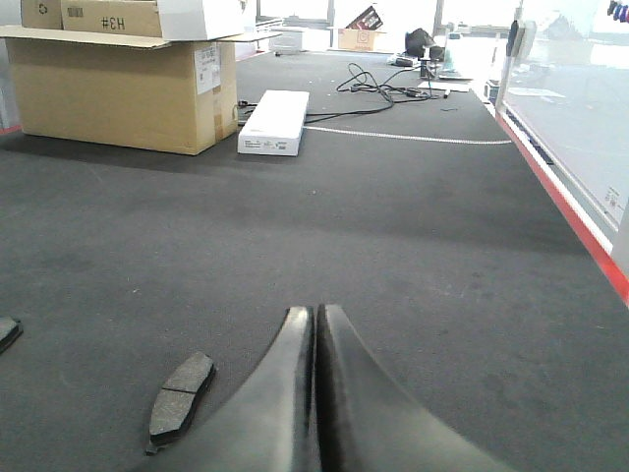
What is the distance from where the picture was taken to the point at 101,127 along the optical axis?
3.680 feet

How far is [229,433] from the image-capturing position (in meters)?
0.07

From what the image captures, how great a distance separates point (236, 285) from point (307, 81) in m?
1.73

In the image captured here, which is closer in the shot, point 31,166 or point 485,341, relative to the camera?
point 485,341

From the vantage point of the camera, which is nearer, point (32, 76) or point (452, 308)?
point (452, 308)

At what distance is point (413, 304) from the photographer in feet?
1.97

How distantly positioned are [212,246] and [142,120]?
513 mm

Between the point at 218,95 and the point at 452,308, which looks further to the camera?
the point at 218,95

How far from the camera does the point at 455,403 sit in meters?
0.46

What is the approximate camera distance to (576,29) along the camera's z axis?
1108 millimetres

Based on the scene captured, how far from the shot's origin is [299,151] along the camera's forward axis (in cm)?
116.7

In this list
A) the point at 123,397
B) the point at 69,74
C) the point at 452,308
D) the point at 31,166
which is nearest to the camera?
the point at 123,397

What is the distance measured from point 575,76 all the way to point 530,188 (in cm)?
28.8

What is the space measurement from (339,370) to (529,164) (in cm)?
117.5

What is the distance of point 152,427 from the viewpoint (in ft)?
1.33

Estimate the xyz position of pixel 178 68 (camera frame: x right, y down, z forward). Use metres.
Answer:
(-0.284, -0.318, 1.021)

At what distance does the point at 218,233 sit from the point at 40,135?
0.69m

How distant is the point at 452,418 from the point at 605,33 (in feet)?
2.76

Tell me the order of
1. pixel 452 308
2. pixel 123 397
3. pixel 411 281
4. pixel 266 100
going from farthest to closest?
1. pixel 266 100
2. pixel 411 281
3. pixel 452 308
4. pixel 123 397

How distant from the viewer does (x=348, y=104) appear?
1707 mm

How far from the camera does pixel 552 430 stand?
1.414 ft

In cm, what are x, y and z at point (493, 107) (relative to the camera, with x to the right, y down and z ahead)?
(64.4, -40.2, 174.3)

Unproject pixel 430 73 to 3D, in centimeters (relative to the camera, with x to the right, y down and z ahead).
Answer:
(59.2, -74.1, 245.8)
